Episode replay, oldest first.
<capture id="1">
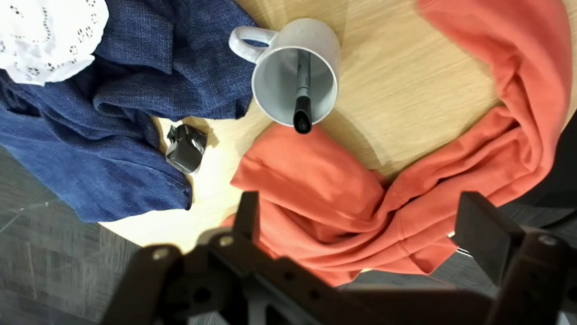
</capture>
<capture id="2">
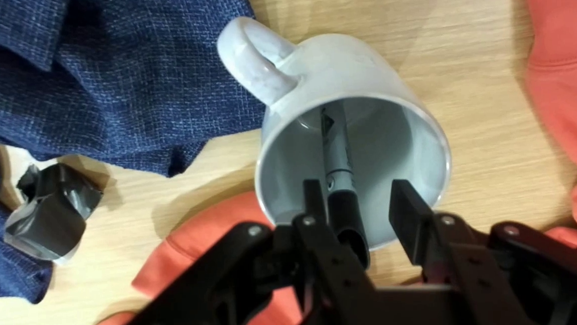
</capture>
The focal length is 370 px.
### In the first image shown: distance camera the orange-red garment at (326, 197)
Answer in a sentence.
The camera is 0.538 m from the orange-red garment at (326, 197).

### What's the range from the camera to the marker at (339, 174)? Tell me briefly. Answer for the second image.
About 0.200 m.

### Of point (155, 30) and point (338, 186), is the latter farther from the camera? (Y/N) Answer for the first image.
Y

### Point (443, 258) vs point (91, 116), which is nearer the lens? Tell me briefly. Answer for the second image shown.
Point (443, 258), I think.

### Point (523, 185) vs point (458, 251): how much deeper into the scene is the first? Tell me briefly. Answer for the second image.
0.217 m, approximately.

